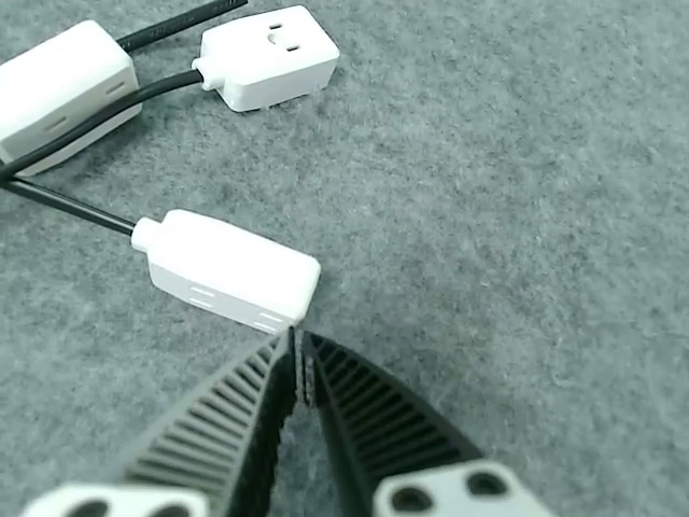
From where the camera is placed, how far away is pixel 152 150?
7.10 inches

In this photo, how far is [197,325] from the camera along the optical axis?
0.16 m

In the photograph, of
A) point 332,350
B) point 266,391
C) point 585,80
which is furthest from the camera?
point 585,80

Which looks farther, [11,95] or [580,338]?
[580,338]

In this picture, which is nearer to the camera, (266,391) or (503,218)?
(266,391)

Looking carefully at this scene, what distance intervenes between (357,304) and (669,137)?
8.85 inches

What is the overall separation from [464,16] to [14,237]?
0.23 m

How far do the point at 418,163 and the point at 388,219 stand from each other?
0.03m

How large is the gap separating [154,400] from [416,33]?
0.678 feet

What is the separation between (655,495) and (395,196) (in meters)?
0.16

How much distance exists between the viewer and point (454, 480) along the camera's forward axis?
0.08m

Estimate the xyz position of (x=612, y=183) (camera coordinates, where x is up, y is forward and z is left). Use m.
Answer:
(0.040, 0.253, -0.140)

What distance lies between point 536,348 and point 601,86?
0.17 metres

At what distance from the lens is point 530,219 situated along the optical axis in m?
0.23

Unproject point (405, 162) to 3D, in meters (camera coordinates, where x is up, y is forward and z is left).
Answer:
(0.044, 0.216, -0.028)

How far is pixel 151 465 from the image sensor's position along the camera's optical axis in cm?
8.1

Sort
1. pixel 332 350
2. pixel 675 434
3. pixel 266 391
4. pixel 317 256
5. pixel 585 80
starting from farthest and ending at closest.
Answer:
pixel 585 80, pixel 675 434, pixel 317 256, pixel 332 350, pixel 266 391

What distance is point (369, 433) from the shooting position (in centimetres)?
9.0

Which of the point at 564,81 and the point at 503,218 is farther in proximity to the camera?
the point at 564,81

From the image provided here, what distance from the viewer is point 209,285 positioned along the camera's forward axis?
5.59 inches

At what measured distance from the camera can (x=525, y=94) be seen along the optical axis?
0.26 metres

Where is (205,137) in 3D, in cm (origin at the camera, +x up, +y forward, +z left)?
(4.8, 18.9, 5.3)

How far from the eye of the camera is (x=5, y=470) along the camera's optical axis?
0.13 m
